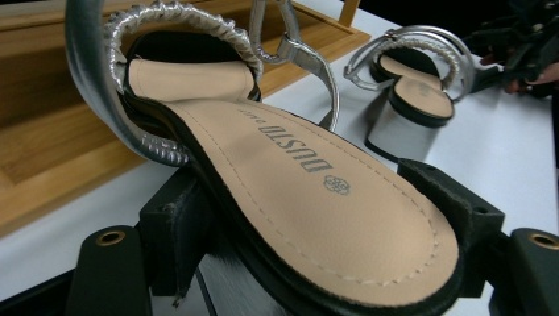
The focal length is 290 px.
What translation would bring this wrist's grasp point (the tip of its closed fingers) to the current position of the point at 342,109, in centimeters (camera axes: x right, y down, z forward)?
(5.3, -5.6, 17.4)

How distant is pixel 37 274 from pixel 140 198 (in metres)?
0.06

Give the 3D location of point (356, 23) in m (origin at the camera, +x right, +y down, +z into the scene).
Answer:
(0.132, -0.232, 0.488)

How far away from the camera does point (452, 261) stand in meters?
0.06

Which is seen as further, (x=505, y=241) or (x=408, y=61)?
(x=408, y=61)

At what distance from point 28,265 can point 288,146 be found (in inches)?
5.70

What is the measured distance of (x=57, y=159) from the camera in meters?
0.18

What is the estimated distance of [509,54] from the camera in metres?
0.38

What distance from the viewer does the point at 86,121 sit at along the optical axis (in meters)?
0.20

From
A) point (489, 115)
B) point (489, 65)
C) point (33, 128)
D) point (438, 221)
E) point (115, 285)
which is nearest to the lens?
point (115, 285)

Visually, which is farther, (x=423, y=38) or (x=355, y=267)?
(x=423, y=38)

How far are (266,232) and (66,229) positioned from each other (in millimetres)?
147

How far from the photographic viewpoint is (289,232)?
0.06 meters

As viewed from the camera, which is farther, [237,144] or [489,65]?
[489,65]

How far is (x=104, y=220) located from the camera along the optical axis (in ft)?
0.53

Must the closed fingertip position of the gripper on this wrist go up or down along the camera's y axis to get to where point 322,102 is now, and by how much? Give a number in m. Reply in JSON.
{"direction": "up", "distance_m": 0.065}

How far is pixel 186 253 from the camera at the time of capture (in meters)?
0.07

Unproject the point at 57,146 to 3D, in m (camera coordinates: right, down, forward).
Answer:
(-0.143, -0.007, 0.183)

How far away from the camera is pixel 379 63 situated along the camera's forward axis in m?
0.35

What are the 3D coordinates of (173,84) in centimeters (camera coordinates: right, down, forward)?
(-5.8, -4.0, 15.6)

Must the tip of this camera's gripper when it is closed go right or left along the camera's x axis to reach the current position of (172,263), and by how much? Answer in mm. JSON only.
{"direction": "left", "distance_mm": 34}

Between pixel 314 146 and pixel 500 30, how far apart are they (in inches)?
17.45

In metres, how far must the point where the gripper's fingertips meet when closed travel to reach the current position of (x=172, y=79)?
0.10

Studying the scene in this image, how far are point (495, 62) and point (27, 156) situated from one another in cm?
52.4

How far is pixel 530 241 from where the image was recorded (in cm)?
6.3

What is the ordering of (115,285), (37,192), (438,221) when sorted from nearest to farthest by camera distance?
(115,285) < (438,221) < (37,192)

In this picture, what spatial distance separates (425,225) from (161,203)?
0.06 metres
